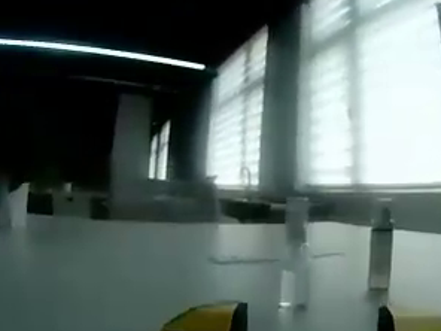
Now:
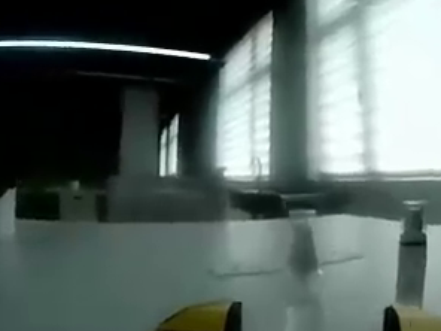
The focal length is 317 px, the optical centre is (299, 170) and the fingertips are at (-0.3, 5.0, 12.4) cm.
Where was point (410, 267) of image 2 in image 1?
[378, 250]
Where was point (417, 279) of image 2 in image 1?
[384, 260]
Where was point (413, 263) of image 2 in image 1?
[381, 246]
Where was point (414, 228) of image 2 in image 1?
[384, 219]
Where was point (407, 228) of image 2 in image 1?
[378, 219]
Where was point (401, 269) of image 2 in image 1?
[371, 253]
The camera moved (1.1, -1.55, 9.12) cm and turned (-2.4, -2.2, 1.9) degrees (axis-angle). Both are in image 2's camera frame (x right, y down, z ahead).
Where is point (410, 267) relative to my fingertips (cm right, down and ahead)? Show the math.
Same point in image 1: (378, 250)
Lens distortion: too large to triangulate
Depth by eye ≈ 29.9 cm
Right of the camera ≈ 11.3 cm
Down from the camera ≈ 9.9 cm
From the fingertips = (right, down, depth) - fingertips = (11.3, 9.9, 29.9) - (-0.3, 5.0, 12.4) = (11.6, 4.9, 17.5) cm
Between the fingers? no
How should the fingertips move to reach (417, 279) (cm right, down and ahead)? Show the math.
Same point in image 1: (384, 260)
Lens distortion: too large to triangulate
Depth by eye ≈ 29.9 cm
Right of the camera ≈ 12.2 cm
Down from the camera ≈ 11.3 cm
From the fingertips = (right, down, depth) - fingertips = (12.2, 11.3, 29.9) - (-0.3, 5.0, 12.4) = (12.5, 6.3, 17.5) cm
Between the fingers? no
